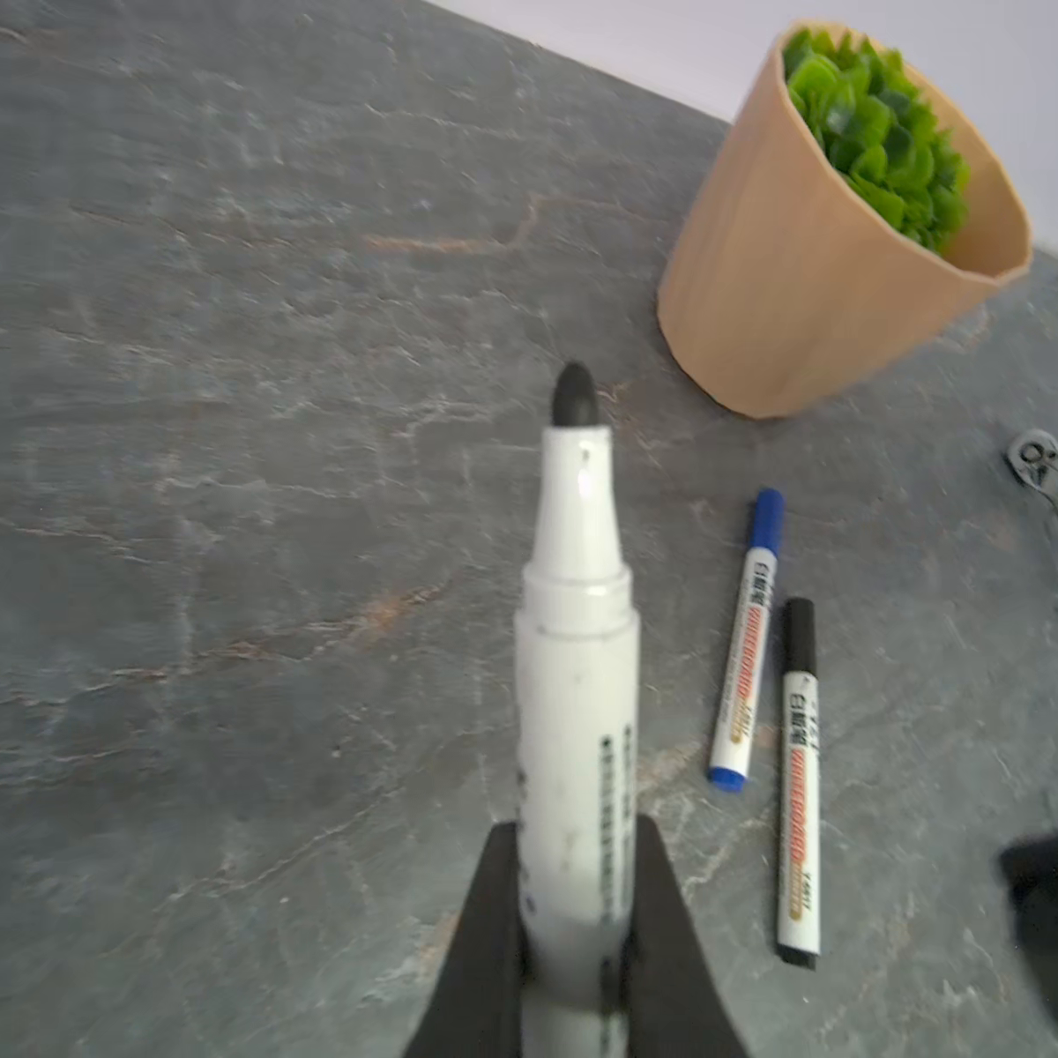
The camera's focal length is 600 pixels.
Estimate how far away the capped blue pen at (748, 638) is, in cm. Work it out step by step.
Real size ≈ 13.8 cm
Edges: (725, 791), (771, 488)
Size in pixels = √((771 − 725)² + (791 − 488)²) = 306 px
Depth = focal length × real size / size in pixels = 600 × 13.8 / 306 = 27.1 cm
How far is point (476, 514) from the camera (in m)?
0.248
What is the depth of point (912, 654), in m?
0.310
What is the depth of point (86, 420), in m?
0.206
